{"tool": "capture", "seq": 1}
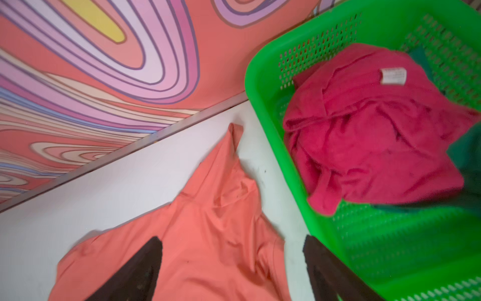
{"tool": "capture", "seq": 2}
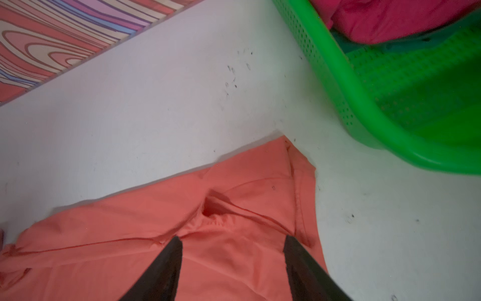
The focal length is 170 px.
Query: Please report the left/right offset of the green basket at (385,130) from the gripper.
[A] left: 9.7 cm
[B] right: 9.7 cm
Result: [B]
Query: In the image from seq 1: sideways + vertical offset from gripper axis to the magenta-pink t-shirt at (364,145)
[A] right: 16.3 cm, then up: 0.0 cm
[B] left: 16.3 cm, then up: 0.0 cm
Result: [A]
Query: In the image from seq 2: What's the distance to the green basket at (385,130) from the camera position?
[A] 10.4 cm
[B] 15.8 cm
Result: [A]
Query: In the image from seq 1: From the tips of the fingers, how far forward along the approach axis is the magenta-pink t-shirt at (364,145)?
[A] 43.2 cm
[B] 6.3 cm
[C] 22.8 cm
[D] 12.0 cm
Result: [D]
